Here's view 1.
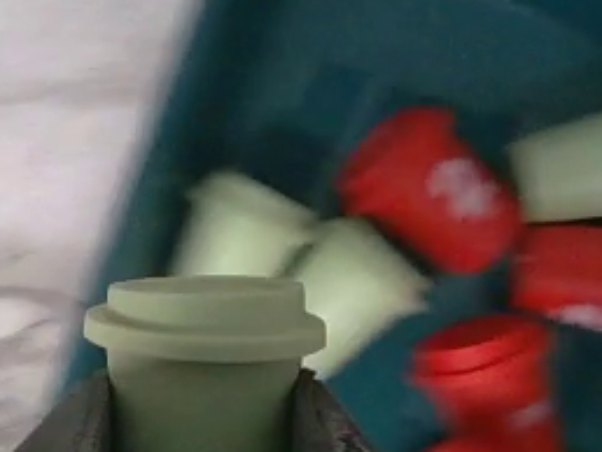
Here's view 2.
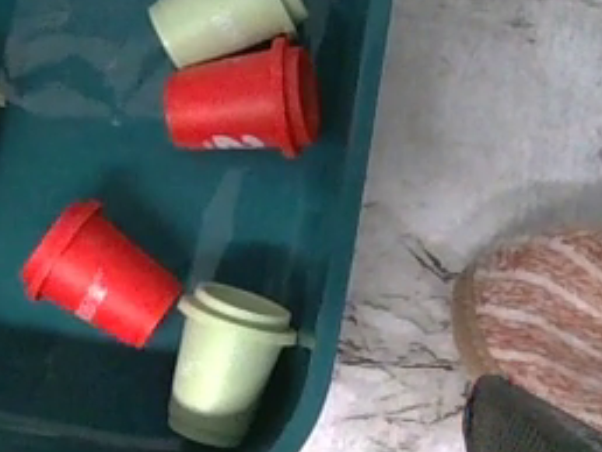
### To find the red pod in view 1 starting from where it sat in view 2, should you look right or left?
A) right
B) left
A) right

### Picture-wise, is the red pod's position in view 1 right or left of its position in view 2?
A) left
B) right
B) right

